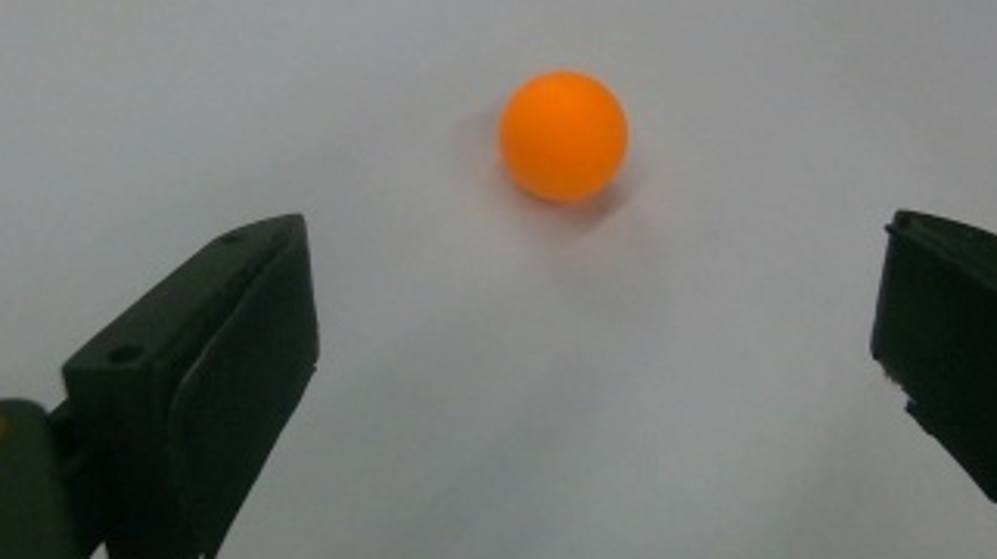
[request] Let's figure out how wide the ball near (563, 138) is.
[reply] Maybe 3.9 cm.
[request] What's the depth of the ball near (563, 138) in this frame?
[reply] The depth is 19.5 cm.
